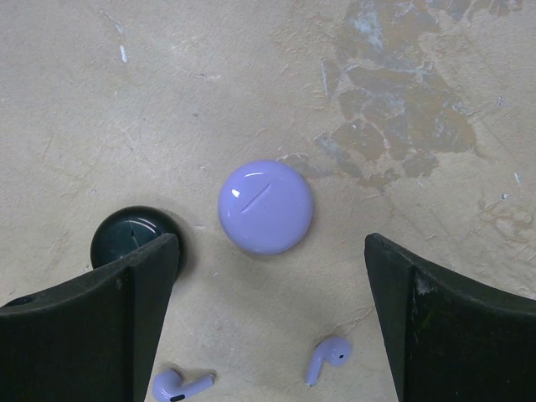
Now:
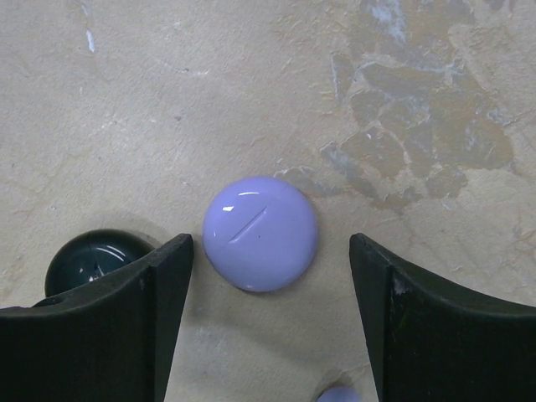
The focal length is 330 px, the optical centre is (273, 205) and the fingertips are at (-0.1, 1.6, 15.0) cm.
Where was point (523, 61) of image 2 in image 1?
[481, 62]
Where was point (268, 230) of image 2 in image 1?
[271, 203]
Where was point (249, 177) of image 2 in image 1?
[255, 162]
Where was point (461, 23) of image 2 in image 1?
[429, 31]
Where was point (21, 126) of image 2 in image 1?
[67, 124]
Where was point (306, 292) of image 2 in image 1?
[304, 258]
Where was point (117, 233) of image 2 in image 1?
[148, 209]
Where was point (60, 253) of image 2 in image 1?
[103, 225]
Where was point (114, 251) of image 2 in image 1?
[146, 223]
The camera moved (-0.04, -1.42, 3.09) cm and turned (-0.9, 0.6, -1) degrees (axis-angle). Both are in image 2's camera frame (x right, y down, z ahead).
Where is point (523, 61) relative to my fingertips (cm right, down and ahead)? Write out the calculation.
Match in image 1: (481, 62)
Lens distortion: small
With the camera's turn undone = (481, 62) rotated by (0.9, -0.6, 1) degrees = (480, 60)
Disparity in x = 480 - 523 = -43 px
Pixels from centre = 480 - 273 = 207 px
Depth = (focal length · move right - pixels from centre · move ahead) / disparity = (330 · (-0.04) - 207 · 3.09) / (-43) = (-13.2 - 639.63) / (-43) = -652.83 / (-43) = 15.2 cm
Right of the camera ≈ 11.7 cm
Down from the camera ≈ -6.7 cm
Offset = (right, down, depth) - fingertips = (11.7, -6.7, 15.2) - (-0.1, 1.6, 15.0) = (11.8, -8.3, 0.2) cm
Between the fingers? no
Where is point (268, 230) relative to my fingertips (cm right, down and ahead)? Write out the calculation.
Match in image 1: (271, 203)
Lens distortion: small
With the camera's turn undone = (271, 203) rotated by (0.9, -0.6, 1) degrees = (268, 198)
Disparity in y = 198 - 230 = -32 px
Pixels from centre = 198 - 205 = -7 px
Depth = (focal length · move down - pixels from centre · move ahead) / disparity = (330 · (-1.42) - (-7) · 3.09) / (-32) = (-468.6 - (-21.63)) / (-32) = -446.97 / (-32) = 14.0 cm
Right of the camera = (x - centre x) · depth / focal length = (268 - 273) · 14.0 / 330 = -0.2 cm
Down from the camera = (y - centre y) · depth / focal length = (230 - 205) · 14.0 / 330 = 1.1 cm
Offset = (right, down, depth) - fingertips = (-0.2, 1.1, 14.0) - (-0.1, 1.6, 15.0) = (-0.1, -0.5, -1.0) cm
Between the fingers? maybe
